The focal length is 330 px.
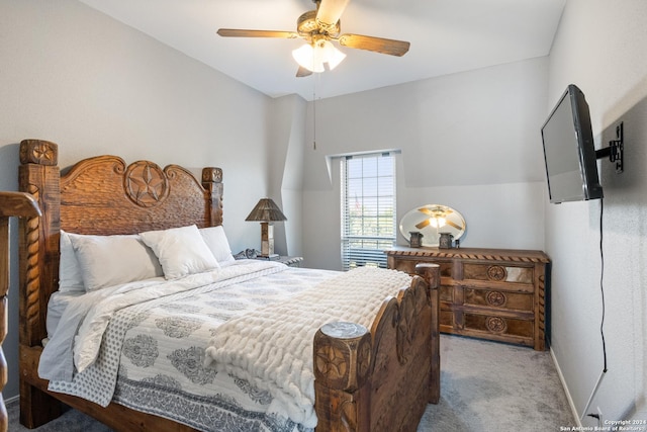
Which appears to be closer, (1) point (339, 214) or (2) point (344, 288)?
(2) point (344, 288)

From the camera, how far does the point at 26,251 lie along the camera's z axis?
1923 millimetres

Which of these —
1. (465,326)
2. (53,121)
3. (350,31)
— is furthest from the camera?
(465,326)

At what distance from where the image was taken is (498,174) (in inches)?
137

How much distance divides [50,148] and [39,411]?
1563mm

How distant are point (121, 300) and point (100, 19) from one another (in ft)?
6.91

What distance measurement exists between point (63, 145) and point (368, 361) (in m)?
2.45

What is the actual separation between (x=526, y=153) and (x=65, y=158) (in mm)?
3914

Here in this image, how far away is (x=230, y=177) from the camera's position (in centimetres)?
363

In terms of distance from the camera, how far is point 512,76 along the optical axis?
126 inches

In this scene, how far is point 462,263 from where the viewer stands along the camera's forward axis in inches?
127

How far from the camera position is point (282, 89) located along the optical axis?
3.90 m

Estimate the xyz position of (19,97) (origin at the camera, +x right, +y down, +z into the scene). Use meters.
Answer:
(-1.87, -0.73, 2.04)

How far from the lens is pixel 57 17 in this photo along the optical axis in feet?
7.23

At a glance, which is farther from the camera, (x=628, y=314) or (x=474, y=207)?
(x=474, y=207)

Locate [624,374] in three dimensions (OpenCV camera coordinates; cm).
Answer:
(111, 59, 123)

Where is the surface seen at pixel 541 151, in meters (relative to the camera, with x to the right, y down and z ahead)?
(2.10, -0.62, 3.20)

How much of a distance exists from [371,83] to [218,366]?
326cm

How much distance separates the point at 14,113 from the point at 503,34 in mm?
3512

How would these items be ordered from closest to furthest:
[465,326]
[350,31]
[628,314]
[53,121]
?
1. [628,314]
2. [53,121]
3. [350,31]
4. [465,326]

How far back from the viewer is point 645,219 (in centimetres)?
109

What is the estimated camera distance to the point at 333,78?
3.52 meters
